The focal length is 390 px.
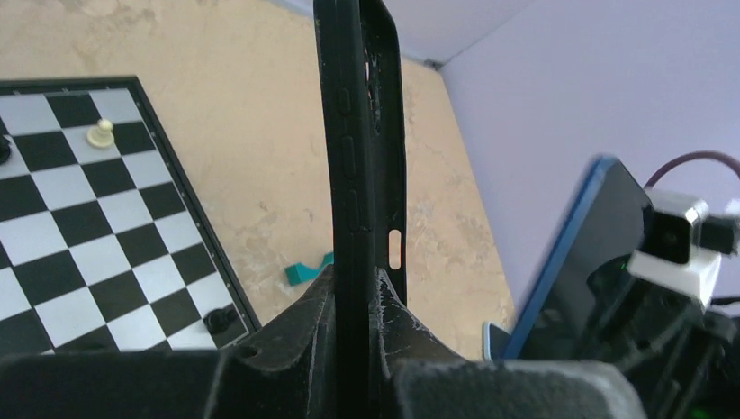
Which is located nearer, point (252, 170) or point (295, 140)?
point (252, 170)

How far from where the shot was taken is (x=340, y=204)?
0.335ft

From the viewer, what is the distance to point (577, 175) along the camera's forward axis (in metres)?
0.753

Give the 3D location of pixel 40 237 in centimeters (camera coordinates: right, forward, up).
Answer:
(-26.9, 31.8, -2.3)

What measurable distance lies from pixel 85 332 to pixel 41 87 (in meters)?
0.226

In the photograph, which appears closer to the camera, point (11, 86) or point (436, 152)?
point (11, 86)

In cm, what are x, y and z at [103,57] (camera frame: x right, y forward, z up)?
(-29.0, 42.2, 16.6)

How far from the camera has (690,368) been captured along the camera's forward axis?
225 mm

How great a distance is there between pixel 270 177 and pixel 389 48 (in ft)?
1.299

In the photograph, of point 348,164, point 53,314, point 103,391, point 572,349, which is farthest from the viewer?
point 53,314

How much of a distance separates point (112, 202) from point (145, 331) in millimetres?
123

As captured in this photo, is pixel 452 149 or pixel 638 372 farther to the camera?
pixel 452 149

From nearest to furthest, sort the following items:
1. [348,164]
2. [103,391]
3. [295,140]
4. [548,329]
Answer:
[103,391] < [348,164] < [548,329] < [295,140]

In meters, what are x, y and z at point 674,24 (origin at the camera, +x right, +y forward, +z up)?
(0.518, 0.642, 0.314)

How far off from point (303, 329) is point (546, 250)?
2.660ft

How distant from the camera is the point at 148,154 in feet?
1.304

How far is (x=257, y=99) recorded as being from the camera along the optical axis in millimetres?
545

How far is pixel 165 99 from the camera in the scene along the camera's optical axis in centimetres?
45.3

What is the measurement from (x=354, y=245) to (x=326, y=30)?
0.179 ft

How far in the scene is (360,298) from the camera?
0.342ft

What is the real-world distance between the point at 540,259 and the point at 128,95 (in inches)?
30.14

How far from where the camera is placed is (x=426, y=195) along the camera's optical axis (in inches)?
29.04

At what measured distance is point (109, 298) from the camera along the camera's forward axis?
334 millimetres
